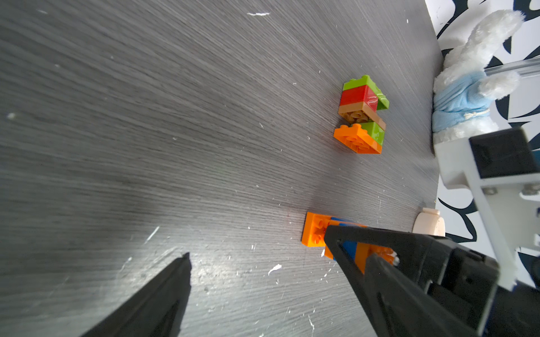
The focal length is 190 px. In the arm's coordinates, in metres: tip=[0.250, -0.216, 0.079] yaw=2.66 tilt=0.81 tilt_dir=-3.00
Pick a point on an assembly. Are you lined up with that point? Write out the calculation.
Assembly: at (314, 233)
Spot straight below the gripper: (220, 231)
Error right in the image ≈ 0.097 m
Error up in the image ≈ -0.023 m
Image right, in the arm's axes = (cos(yaw), sin(yaw)) = (cos(2.66), sin(2.66)) = (-0.886, 0.463)
Image up, in the arm's axes = (-sin(yaw), cos(yaw)) = (-0.463, -0.886)
Move = error right * image right + error up * image up = 0.097 * (-0.886, 0.463) + (-0.023) * (-0.463, -0.886) = (-0.075, 0.065) m
New position = tip + move = (0.250, -0.216) + (-0.075, 0.065) = (0.175, -0.151) m
Length of the move = sqrt((-0.075)^2 + 0.065^2) = 0.099 m
Lined up (within 0.02 m)? 0.099 >= 0.02, so no
